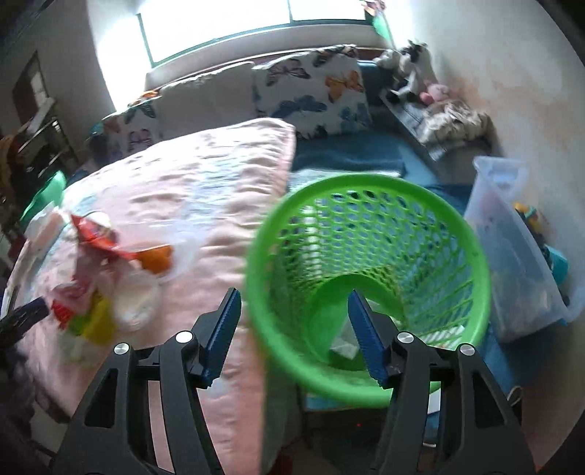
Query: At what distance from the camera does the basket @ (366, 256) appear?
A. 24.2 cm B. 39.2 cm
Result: B
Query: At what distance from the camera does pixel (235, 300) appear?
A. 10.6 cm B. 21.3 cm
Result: A
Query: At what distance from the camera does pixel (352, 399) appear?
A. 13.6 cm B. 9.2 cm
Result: A
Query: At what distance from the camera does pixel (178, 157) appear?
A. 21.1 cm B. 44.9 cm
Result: B
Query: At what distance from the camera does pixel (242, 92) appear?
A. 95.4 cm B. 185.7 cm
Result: A
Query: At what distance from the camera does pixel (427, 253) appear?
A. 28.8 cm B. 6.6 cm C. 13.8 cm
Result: A
